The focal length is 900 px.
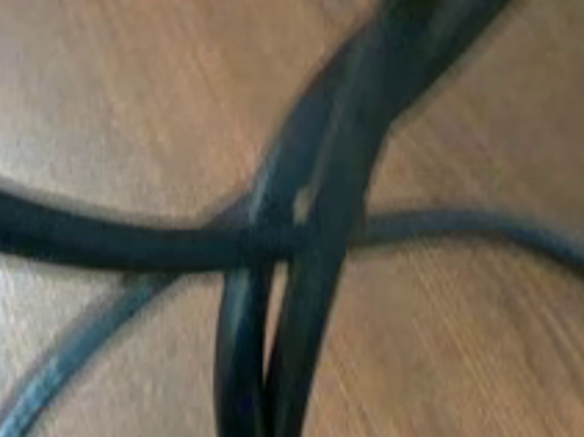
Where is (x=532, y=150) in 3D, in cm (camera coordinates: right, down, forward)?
(10.1, -2.8, 36.6)

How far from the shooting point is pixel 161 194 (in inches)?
14.81

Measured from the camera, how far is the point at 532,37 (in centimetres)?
39.8

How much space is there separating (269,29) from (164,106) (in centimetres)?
6.1

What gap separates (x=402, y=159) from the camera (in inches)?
14.63

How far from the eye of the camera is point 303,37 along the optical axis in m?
0.412

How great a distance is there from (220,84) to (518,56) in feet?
0.438

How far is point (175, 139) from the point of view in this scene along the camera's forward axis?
38.9 cm

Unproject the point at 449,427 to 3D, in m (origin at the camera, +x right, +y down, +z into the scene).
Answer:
(0.056, 0.073, 0.313)

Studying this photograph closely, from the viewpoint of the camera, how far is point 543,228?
0.348 m

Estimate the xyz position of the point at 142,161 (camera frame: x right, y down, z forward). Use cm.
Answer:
(-6.1, -2.4, 38.5)

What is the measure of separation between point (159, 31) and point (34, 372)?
16.6 cm

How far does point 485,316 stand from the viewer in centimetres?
33.2

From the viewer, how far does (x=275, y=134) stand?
15.06 inches

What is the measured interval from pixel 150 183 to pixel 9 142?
2.63 inches

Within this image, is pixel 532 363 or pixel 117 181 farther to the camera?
pixel 117 181

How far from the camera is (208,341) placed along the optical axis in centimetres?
34.1

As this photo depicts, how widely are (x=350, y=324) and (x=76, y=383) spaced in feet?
0.331

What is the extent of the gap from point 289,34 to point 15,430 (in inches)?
7.96
